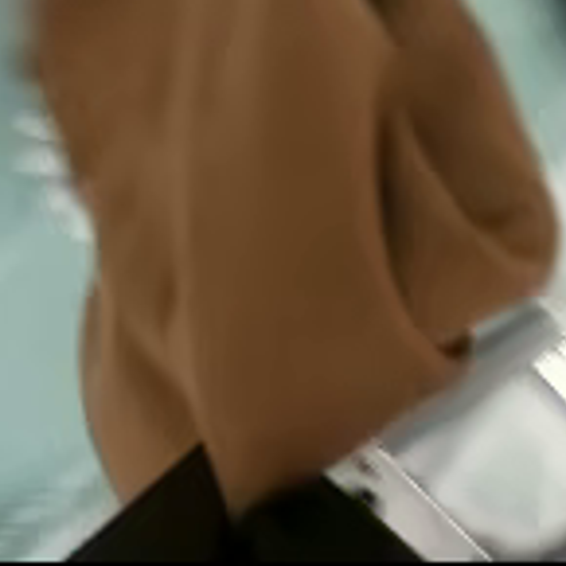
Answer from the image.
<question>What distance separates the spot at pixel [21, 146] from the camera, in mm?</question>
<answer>440 millimetres</answer>
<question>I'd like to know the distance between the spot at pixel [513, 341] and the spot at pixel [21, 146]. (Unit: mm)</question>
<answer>269 millimetres</answer>
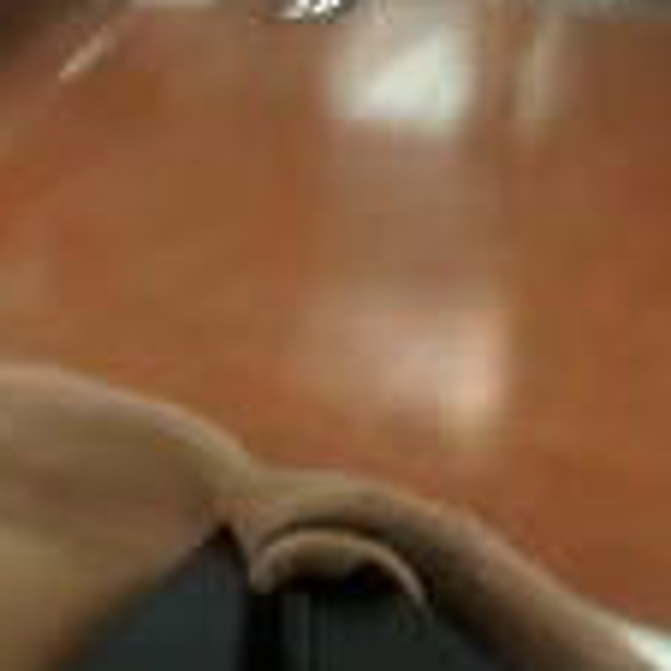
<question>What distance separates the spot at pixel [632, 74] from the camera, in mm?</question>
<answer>1338 millimetres</answer>
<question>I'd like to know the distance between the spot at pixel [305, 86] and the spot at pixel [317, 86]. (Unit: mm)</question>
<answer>12 millimetres</answer>
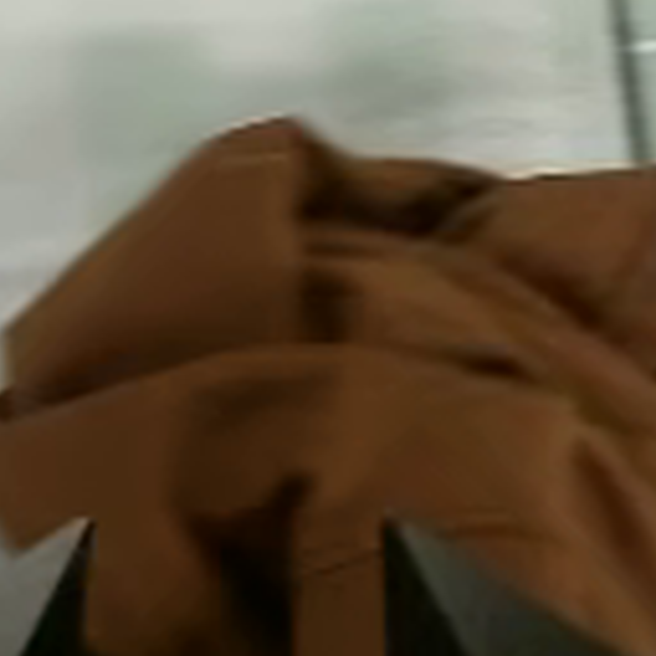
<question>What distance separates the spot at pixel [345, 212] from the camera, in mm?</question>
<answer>343 millimetres</answer>
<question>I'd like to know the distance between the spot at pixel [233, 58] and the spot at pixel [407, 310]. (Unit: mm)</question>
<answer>123 millimetres</answer>
